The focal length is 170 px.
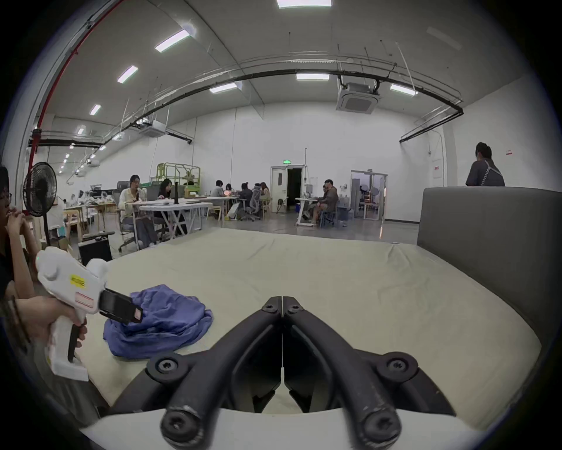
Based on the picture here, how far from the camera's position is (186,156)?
7647 mm

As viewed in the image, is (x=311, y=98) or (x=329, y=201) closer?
(x=329, y=201)

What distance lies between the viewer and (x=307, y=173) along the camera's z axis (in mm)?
6821

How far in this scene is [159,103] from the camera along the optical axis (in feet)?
15.115

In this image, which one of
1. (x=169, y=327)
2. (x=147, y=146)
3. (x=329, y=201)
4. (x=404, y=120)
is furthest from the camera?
(x=147, y=146)

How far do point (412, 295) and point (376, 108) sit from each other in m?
8.565

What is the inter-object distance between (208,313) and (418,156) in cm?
909.8

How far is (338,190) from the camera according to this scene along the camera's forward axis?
21.995 feet

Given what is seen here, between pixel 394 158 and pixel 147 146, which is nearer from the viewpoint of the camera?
pixel 394 158

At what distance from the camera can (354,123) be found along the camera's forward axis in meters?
6.010

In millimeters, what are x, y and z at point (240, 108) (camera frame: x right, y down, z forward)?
(-1995, -5762, 6763)

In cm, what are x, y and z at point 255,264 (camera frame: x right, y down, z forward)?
(-12.1, 19.3, 78.6)

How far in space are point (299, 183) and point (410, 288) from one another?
6.916 metres

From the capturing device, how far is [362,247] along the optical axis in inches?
43.52

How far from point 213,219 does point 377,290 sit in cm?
504.6

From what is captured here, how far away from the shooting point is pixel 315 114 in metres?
6.248

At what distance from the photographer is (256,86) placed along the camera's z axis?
5149 millimetres
